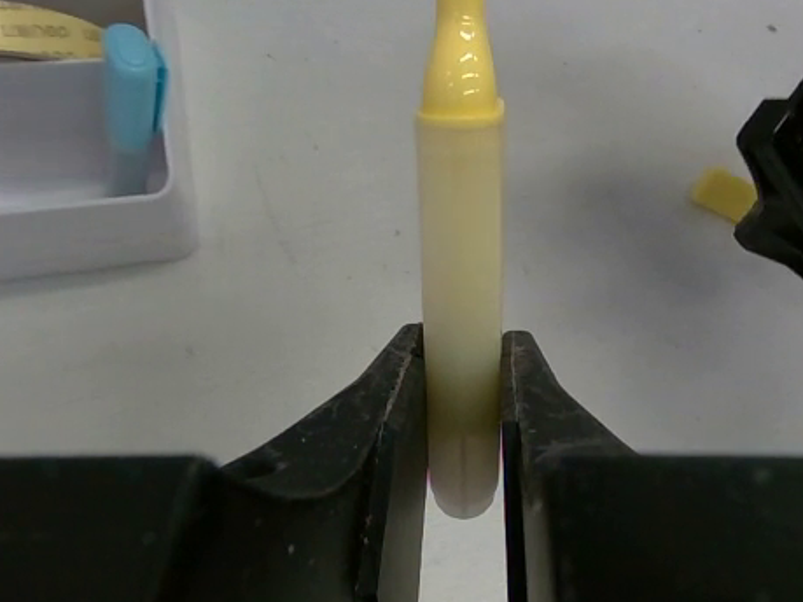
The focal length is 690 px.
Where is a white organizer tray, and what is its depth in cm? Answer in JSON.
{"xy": [30, 209], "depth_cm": 24.9}
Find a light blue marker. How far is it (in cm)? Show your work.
Position in the image: (135, 76)
Endpoints: (105, 110), (161, 110)
Apparent size = 161 - 105 = 56 px
Actual size ≈ 1.9 cm
Depth = focal length * actual size / apparent size = 690 * 1.9 / 56 = 23.4 cm
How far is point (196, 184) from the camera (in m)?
0.34
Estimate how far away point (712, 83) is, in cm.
43.1
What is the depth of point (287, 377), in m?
0.32
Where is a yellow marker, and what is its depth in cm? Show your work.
Position in the image: (462, 107)
Endpoints: (420, 226), (501, 226)
Apparent size = 501 - 420 = 81 px
Actual size ≈ 1.3 cm
Depth = focal length * actual size / apparent size = 690 * 1.3 / 81 = 11.1 cm
